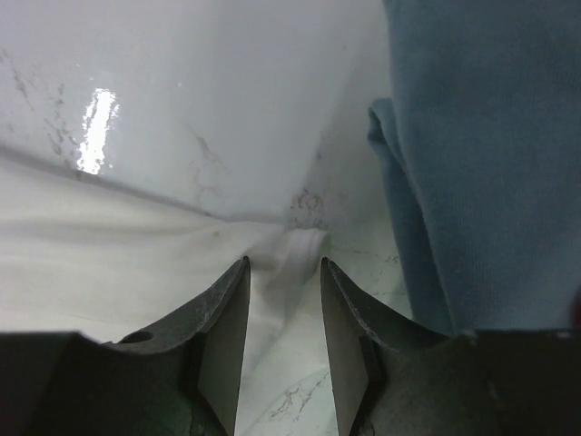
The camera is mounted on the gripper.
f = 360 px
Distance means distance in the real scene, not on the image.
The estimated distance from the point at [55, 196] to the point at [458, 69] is 16 centimeters.
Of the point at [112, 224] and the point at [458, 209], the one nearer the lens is the point at [458, 209].
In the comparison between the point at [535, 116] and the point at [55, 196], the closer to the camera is the point at [535, 116].
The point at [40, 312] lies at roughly 17 centimeters from the camera.
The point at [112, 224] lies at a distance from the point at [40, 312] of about 6 centimeters.
